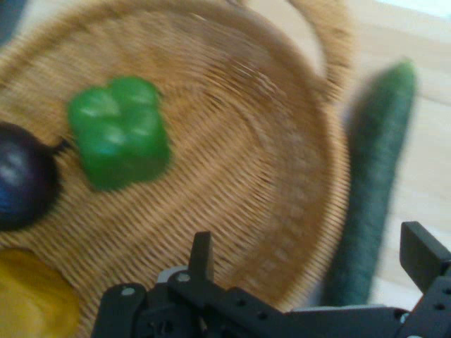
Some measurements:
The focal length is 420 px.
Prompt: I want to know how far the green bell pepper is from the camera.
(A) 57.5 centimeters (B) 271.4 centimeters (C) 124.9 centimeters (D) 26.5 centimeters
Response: (D) 26.5 centimeters

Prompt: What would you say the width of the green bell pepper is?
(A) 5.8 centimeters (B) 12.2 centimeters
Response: (A) 5.8 centimeters

